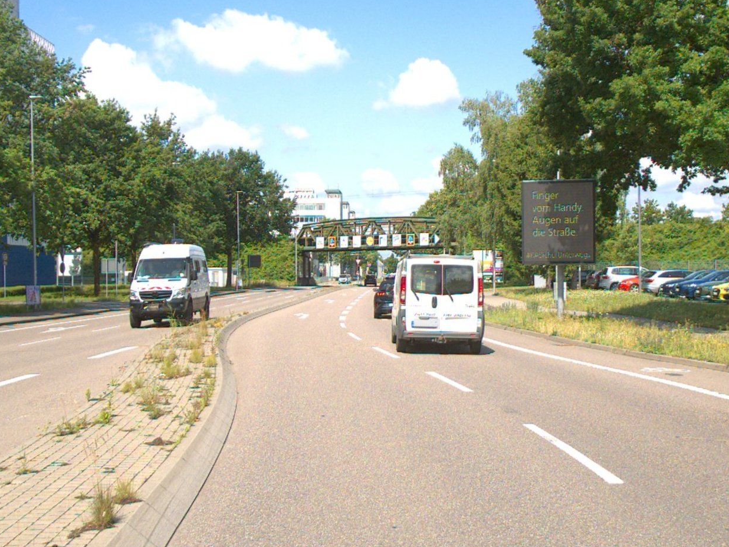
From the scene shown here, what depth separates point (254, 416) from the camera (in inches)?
420

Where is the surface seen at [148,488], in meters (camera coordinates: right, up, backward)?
(-1.39, -1.32, -6.16)

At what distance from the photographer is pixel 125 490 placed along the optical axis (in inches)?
227

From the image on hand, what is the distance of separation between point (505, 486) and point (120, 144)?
224ft

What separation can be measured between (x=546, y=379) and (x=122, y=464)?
937 centimetres

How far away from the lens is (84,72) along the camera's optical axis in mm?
52913

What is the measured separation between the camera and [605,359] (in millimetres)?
19681

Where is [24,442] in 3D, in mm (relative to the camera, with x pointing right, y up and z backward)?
(-3264, -1545, -9208)

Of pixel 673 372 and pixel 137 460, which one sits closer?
pixel 137 460

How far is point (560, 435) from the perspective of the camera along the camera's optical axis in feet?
31.3

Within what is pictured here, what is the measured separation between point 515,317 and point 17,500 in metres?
31.1

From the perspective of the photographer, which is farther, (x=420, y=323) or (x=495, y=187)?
(x=495, y=187)

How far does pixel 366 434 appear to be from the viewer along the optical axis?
31.2 ft

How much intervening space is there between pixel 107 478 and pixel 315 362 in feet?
37.0

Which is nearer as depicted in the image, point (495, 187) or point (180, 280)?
point (180, 280)

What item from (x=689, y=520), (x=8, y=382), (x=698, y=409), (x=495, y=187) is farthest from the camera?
(x=495, y=187)

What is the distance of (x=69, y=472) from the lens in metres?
6.68

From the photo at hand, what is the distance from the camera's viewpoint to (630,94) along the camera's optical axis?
23556mm

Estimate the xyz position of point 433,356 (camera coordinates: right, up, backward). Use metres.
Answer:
(1.43, -1.63, -19.53)

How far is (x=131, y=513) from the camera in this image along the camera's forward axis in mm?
5431

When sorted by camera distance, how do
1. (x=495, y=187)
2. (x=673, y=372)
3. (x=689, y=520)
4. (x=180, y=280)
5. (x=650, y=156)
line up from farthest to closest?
(x=495, y=187), (x=180, y=280), (x=650, y=156), (x=673, y=372), (x=689, y=520)

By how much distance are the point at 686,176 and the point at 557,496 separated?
25.6m

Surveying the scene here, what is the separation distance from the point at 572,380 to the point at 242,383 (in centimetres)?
520
